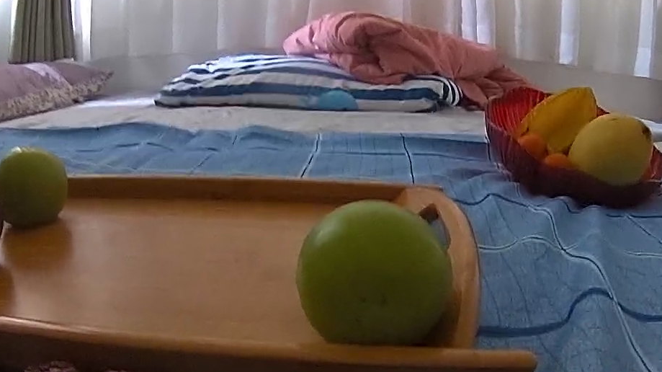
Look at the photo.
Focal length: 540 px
Query: When passing the green fruit located at x=376, y=282 over to the yellow fruit located at x=612, y=149, does the object travel rightward in the photo?
Result: Yes.
Query: To grab the yellow fruit located at x=612, y=149, should the gripper move toward the right or left side of the image?
Result: Right.
Query: If I tell someone to run a cable straight from the camera to one object, which needs more cable, the yellow fruit located at x=612, y=149 or the green fruit located at x=376, y=282?
Result: The yellow fruit.
